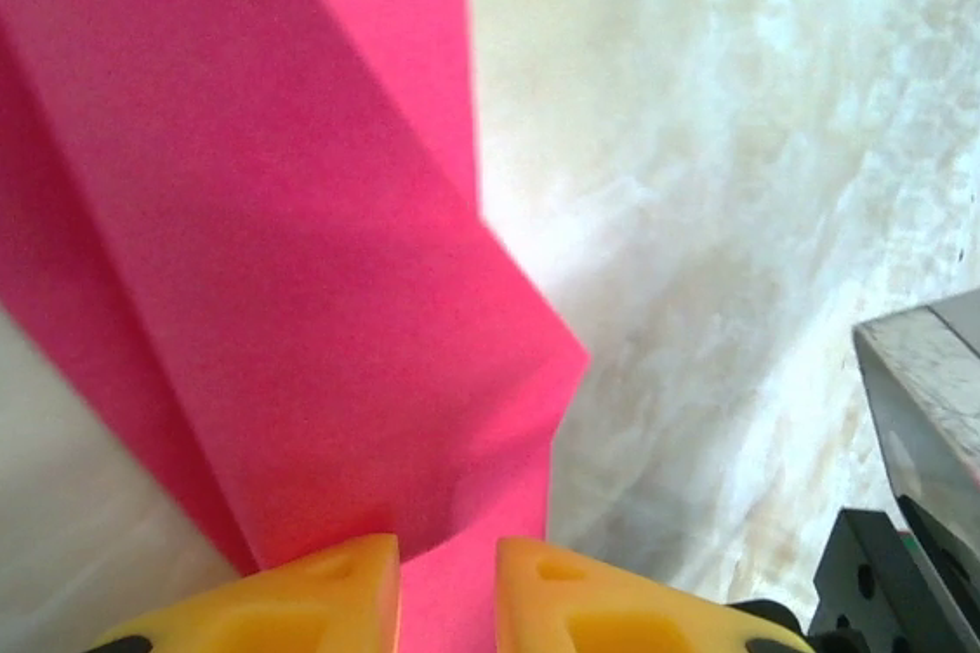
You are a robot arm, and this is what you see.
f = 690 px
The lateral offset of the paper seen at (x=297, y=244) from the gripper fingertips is 1.6 cm left.
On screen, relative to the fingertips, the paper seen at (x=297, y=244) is higher.
